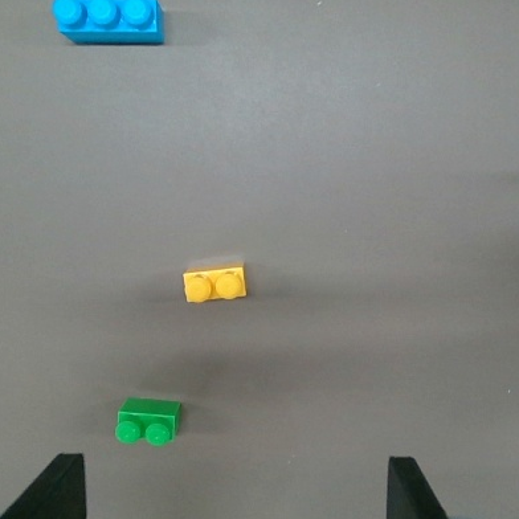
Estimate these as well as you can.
If a curtain were drawn across the photo starting from the left edge, would the green brick at (144, 419) be hidden before the centre is?
=> yes
In a vertically flipped version of this photo, is the green brick at (144, 419) on the right or left?
=> left
